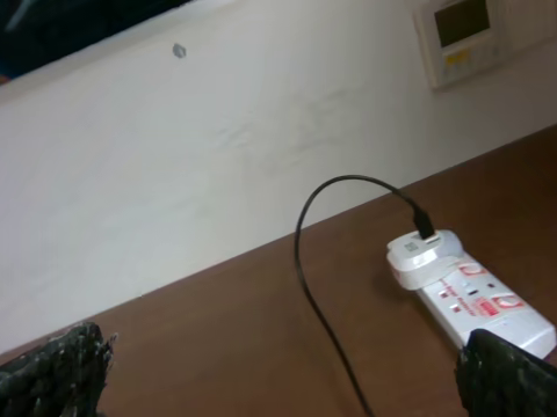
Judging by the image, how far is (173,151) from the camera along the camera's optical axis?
595 millimetres

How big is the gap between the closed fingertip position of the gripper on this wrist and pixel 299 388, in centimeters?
29.1

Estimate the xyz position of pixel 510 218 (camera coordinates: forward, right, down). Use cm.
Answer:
(46.0, 28.9, 1.2)

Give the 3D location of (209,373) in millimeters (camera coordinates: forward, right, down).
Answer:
(419, -76, 184)

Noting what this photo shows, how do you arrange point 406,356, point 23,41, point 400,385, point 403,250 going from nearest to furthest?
point 400,385 < point 406,356 < point 403,250 < point 23,41

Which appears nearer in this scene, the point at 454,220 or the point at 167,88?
the point at 454,220

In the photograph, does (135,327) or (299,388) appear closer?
(299,388)

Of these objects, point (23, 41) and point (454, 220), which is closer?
point (454, 220)

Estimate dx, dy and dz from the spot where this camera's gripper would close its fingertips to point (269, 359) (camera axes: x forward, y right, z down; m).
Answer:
(0.307, -0.011, 0.127)

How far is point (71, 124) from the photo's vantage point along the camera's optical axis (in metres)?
0.57

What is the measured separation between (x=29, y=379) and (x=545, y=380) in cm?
9.3

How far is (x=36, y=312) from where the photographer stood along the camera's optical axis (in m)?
0.66

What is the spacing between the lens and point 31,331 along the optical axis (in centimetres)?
66.8

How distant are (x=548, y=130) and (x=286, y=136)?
1.511 feet

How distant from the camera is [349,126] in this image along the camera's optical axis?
2.006 feet

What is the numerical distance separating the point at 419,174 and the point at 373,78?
187 mm

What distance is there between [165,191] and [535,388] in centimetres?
59.6

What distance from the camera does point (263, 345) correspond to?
1.394 ft

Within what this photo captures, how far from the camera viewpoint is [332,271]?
1.666ft

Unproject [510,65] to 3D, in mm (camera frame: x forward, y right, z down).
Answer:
(606, 382, -236)

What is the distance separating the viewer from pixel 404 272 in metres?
0.37

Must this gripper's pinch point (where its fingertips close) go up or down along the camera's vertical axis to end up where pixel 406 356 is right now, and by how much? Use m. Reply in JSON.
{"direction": "down", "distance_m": 0.099}

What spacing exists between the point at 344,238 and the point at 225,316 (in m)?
0.21

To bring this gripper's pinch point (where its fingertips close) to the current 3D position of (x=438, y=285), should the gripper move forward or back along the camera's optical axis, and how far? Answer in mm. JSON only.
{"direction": "forward", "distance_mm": 269}

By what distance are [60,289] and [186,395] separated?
0.37m

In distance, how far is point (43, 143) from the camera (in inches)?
22.44

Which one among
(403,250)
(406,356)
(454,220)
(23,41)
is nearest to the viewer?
(406,356)
